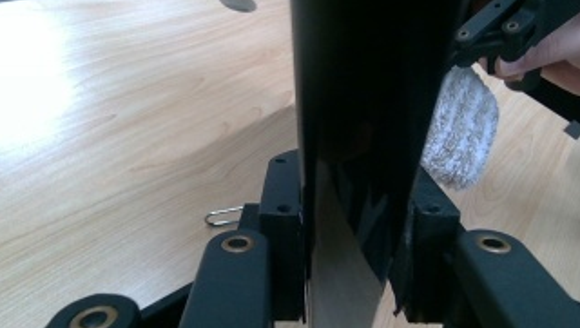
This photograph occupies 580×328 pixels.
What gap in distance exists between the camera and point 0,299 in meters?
0.222

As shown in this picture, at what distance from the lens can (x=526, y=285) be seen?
6.1cm

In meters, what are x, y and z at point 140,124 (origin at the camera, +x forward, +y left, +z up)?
(0.336, 0.125, 0.033)

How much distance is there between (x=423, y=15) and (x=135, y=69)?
1.250 ft

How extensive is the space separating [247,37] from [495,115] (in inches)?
12.52

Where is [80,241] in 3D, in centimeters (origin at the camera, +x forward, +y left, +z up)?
(25.6, 13.5, -5.1)

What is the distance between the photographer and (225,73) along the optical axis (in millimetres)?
413

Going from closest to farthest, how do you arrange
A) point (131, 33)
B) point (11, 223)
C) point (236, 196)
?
point (11, 223)
point (236, 196)
point (131, 33)

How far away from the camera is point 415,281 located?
8.1cm

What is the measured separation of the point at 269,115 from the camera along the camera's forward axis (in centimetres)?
38.8

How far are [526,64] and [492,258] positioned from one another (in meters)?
0.197

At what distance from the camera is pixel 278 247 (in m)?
0.082

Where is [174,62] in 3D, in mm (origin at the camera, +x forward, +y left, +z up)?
(403, 115, 102)

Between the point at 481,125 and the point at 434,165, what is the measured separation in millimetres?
39

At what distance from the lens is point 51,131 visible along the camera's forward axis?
307 millimetres

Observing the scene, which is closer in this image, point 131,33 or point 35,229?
point 35,229

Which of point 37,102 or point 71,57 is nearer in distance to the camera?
point 37,102

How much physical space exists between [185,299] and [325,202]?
0.106 ft

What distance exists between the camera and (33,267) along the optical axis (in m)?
0.238

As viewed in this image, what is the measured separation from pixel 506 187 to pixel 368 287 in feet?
1.302

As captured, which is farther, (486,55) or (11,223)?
(11,223)

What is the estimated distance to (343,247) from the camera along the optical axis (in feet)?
0.228

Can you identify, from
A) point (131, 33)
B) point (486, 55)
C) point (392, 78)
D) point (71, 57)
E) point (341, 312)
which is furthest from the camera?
point (131, 33)
